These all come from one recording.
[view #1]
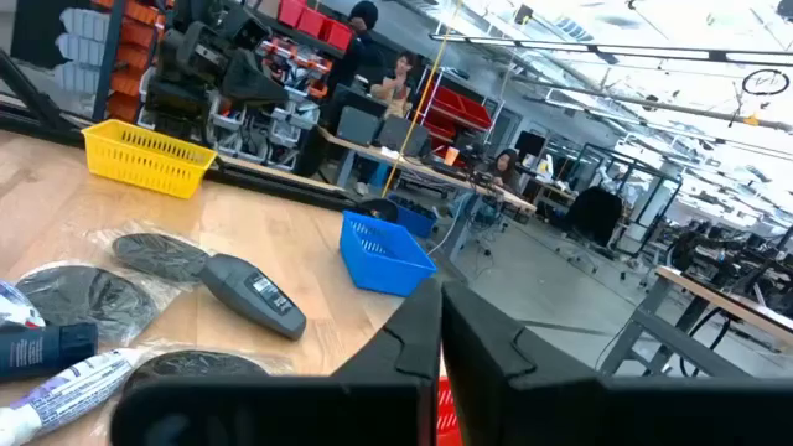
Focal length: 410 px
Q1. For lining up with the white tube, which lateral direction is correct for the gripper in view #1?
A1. Left

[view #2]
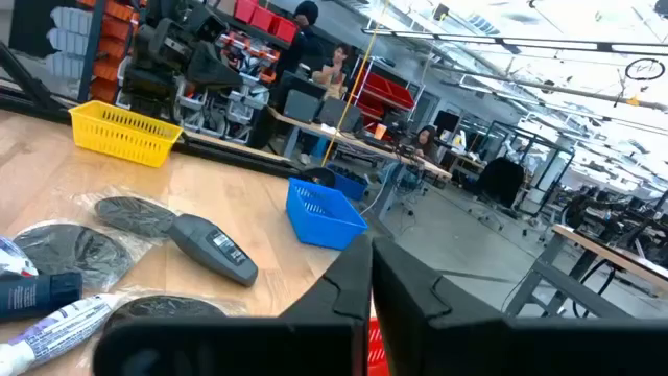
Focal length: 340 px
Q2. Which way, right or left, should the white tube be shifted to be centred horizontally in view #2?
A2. Right

